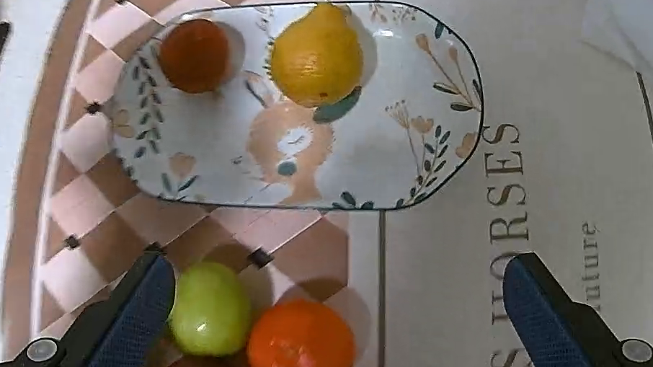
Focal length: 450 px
After rotating the image 360 degrees, is the lemon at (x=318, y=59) on the right or left of the green apple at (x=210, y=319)?
Options: left | right
right
Which way does the lemon slide in the picture if it's pulled away from the green apple, left or right?
Options: right | left
right
